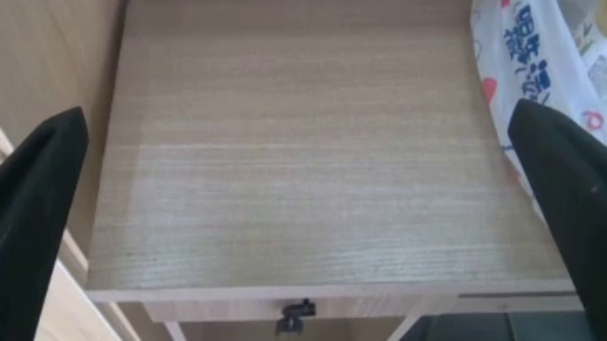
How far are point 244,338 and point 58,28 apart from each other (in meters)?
0.721

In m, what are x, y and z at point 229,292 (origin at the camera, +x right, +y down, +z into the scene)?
(-0.058, 0.095, 0.429)

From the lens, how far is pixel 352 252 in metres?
0.449

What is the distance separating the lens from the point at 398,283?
44.1 cm

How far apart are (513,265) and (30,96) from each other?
1.283 feet

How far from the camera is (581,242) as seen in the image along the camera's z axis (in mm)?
111

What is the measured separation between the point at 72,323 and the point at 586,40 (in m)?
0.602

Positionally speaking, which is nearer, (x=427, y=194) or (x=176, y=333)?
(x=427, y=194)

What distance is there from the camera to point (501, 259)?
45.9 centimetres

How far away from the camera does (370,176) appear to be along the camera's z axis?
487mm

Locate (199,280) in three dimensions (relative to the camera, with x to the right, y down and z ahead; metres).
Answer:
(-0.081, 0.086, 0.425)

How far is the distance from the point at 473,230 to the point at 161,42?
0.347 meters

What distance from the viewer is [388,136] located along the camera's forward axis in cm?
51.2

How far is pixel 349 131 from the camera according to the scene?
1.678ft

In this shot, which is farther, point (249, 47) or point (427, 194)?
point (249, 47)

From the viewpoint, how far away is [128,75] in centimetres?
52.4

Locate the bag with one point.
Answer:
(544,35)
